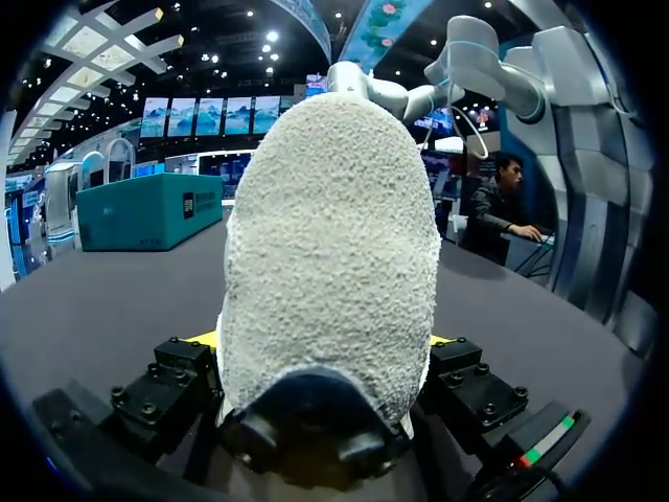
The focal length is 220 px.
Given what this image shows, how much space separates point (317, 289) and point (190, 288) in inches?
8.76

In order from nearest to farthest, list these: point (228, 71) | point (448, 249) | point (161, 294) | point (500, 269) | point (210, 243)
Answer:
point (161, 294) < point (500, 269) < point (210, 243) < point (448, 249) < point (228, 71)

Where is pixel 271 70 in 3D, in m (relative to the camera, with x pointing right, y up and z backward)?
(-1.334, 4.257, -3.834)

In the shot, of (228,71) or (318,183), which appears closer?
(318,183)

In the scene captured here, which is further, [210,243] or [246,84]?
[246,84]

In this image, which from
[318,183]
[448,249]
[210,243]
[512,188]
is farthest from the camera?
[512,188]

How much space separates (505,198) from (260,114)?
5.151m

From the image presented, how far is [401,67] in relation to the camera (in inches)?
132.49

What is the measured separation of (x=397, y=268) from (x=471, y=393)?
0.046m

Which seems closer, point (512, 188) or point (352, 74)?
point (352, 74)

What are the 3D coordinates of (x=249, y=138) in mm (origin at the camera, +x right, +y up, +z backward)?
(-1830, 2612, -4481)

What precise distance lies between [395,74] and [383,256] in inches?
216.52

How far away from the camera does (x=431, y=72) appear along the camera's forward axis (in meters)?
0.536

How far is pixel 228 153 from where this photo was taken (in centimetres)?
444.4

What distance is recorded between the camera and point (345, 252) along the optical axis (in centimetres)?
5.2

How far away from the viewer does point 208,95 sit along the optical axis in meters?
3.793

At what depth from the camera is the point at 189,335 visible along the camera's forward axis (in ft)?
0.453

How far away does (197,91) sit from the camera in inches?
143.25

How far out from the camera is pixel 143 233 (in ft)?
0.993

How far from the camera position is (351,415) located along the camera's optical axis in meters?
0.043

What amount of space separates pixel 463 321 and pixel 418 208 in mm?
171

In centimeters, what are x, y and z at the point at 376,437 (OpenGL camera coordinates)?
(1.2, -4.6, -3.9)

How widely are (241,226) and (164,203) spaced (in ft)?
1.211
